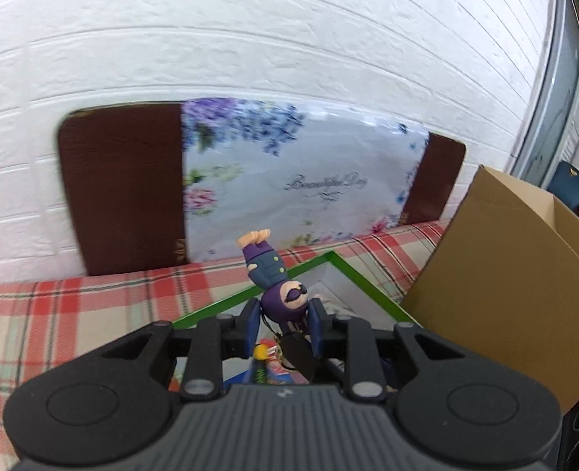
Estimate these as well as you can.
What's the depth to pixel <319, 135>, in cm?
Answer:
It's about 41 centimeters away.
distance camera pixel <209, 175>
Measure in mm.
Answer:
It's about 365 millimeters away.
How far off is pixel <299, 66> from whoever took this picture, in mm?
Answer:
Roughly 352 millimeters.
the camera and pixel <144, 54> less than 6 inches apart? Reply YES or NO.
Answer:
NO
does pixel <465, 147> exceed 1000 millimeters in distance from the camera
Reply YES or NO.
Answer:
NO
